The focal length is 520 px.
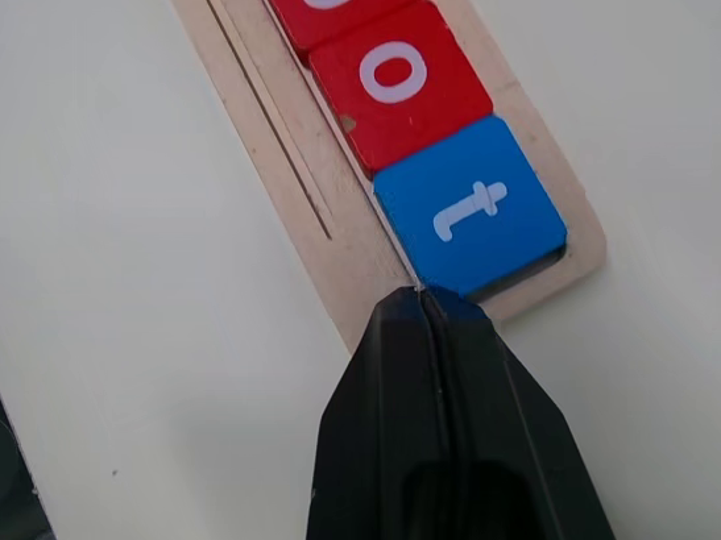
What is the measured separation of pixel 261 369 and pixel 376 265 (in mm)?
39

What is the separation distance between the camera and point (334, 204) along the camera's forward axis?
0.387 ft

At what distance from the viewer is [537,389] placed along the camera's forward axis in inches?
2.88

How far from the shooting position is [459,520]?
6.2 centimetres

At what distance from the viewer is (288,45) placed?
123 millimetres

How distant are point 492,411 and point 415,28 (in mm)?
88

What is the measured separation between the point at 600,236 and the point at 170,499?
0.391 ft

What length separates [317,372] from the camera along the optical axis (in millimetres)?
126

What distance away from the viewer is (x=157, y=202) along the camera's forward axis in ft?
0.432

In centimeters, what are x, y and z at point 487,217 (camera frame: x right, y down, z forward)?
(2.6, -1.1, 10.8)

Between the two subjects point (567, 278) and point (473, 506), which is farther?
point (567, 278)

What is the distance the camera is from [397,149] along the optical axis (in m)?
0.111

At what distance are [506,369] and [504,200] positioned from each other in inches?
1.87

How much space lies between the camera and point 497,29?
130 mm

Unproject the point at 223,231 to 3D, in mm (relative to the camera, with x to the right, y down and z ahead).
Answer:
(-34, -10, 130)

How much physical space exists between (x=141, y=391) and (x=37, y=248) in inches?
1.80

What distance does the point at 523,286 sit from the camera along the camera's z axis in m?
0.116

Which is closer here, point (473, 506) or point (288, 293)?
point (473, 506)

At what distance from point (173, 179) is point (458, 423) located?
0.099 meters

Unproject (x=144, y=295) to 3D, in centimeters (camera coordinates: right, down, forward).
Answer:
(-5.4, 0.6, 13.1)
